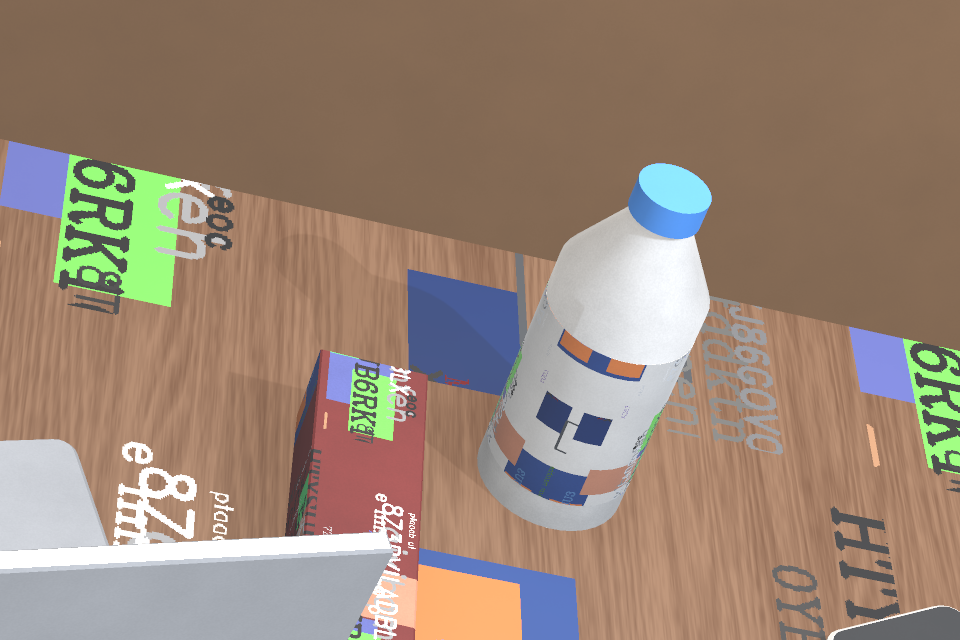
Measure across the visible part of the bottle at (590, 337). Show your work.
Actual size ≈ 6.2 cm
Edge pixels: (534, 314), (678, 375)
Size in the image = √((678 - 534)² + (375 - 314)²) = 156 px
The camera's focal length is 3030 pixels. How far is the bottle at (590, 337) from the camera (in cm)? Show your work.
Distance = focal length × actual size / size in the image = 3030 × 6.2 / 156 = 120.4 cm
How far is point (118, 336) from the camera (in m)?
1.261
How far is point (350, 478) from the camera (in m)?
1.175
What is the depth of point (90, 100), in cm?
138.3
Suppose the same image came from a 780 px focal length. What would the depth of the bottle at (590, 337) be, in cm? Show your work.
Distance = focal length × actual size / size in the image = 780 × 6.2 / 156 = 31.0 cm
